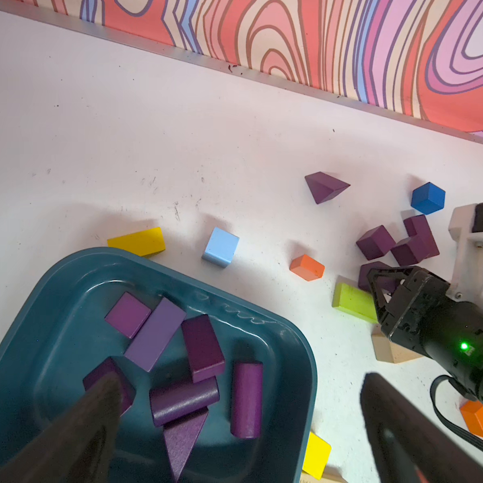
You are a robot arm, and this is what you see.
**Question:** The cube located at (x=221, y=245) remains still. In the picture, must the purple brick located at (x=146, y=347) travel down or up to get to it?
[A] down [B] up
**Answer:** B

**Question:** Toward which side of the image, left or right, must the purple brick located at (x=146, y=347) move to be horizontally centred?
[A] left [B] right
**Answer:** B

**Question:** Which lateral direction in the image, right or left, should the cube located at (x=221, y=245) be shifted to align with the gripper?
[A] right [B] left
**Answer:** A

